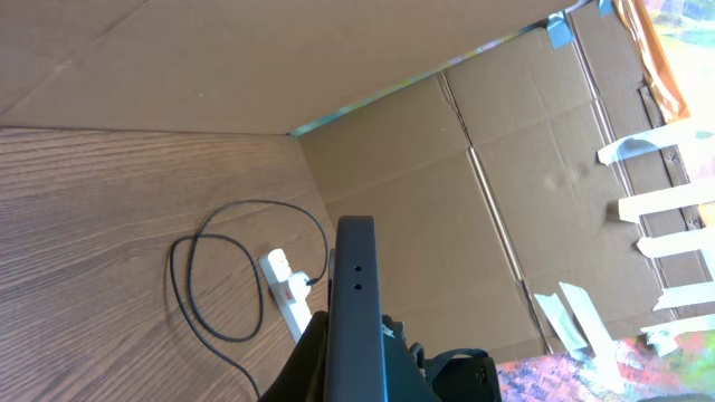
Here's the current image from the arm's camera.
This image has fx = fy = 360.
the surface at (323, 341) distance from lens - 7.5cm
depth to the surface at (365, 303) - 8.3cm
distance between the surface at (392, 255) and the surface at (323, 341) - 97.4cm
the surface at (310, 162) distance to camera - 107.1cm
